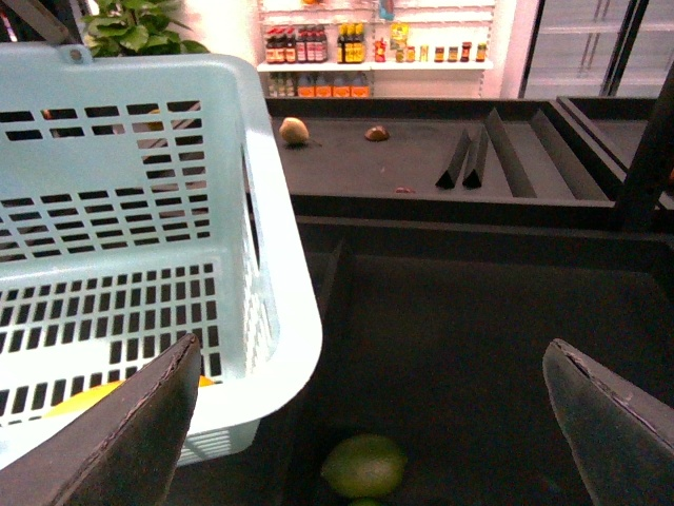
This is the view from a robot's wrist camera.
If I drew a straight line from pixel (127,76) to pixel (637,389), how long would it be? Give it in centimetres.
34.0 cm

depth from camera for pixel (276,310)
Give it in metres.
0.180 m

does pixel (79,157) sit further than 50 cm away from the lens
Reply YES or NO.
NO

